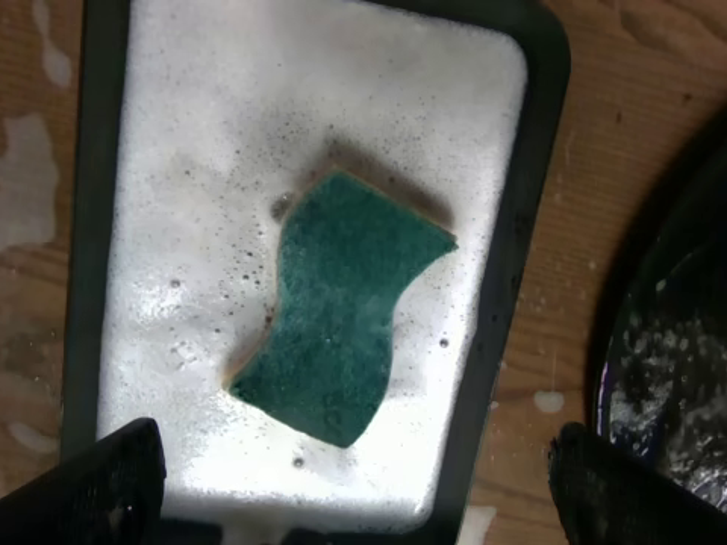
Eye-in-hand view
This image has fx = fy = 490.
Which of point (511, 435) or the sponge located at (343, 303) is the shorter distance from the camera? Format: JSON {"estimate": "sponge located at (343, 303)"}
Which is farther out, point (592, 351) or point (197, 256)? Format: JSON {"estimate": "point (592, 351)"}
In the actual world, the sponge located at (343, 303) is how far from point (511, 435)? Measure in millimetres. A rough figure will do. Format: JSON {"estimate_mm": 134}
